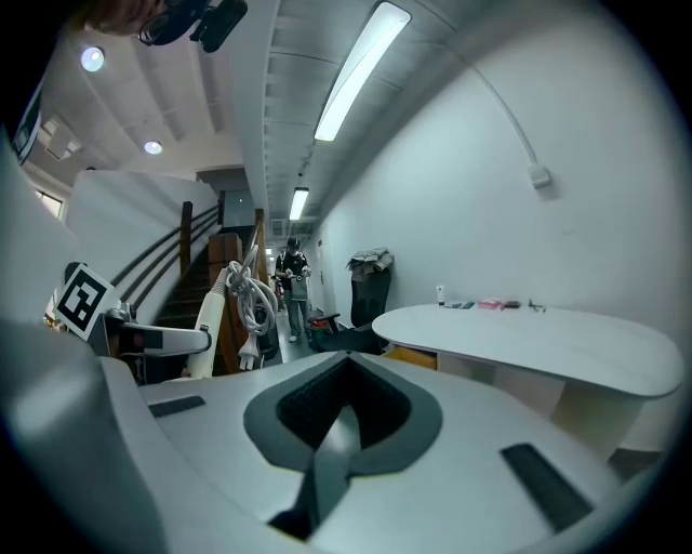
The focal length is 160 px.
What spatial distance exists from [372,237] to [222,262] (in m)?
1.389

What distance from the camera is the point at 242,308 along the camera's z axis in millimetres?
217

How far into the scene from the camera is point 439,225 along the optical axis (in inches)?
37.86

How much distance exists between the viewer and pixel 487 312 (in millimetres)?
614

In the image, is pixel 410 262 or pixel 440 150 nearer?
pixel 440 150

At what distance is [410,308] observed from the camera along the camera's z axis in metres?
0.943

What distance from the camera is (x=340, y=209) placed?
244.4 cm

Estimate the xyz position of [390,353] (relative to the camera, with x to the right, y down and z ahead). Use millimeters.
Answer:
(208, 368, 708)

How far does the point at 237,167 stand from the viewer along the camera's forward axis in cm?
376.2

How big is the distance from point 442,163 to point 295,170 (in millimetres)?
1988

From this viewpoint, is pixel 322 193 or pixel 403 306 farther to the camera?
pixel 322 193

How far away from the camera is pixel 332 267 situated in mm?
3067

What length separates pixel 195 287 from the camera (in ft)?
6.450

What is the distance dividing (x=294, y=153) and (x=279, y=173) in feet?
1.604

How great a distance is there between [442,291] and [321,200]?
3009 millimetres

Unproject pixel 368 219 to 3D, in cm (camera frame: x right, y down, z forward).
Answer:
(24.1, -61.2, 174.9)

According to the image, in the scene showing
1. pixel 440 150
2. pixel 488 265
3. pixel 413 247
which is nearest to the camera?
pixel 488 265

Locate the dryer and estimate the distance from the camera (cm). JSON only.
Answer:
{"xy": [207, 322], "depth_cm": 16.5}
